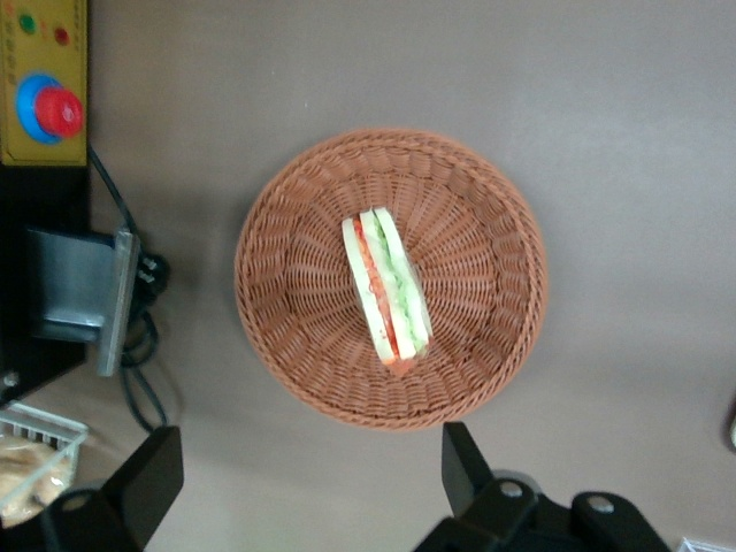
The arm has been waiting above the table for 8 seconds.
### How far off is the sandwich at column 388, row 293 from the round reddish-brown basket at column 288, row 231? Report lengths in millimeters.
138 mm

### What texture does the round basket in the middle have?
Woven, like wicker

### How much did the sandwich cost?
Can't tell from the photo

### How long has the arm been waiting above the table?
It has been waiting for 8 seconds.

### Which is closer: the round reddish-brown basket at column 288, row 231, the sandwich at column 388, row 293?
the sandwich

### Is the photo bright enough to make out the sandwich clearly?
Yes, the lighting is good enough to see the sandwich clearly.

